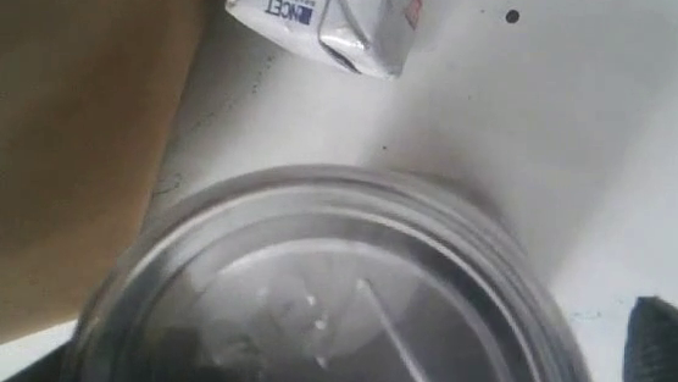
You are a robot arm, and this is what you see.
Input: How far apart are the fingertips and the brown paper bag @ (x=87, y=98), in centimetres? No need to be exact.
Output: 9cm
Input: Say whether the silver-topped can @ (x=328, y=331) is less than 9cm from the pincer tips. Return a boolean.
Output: True
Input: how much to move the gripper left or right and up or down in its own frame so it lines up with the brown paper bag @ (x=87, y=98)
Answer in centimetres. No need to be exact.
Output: 7cm to the left, then 4cm up
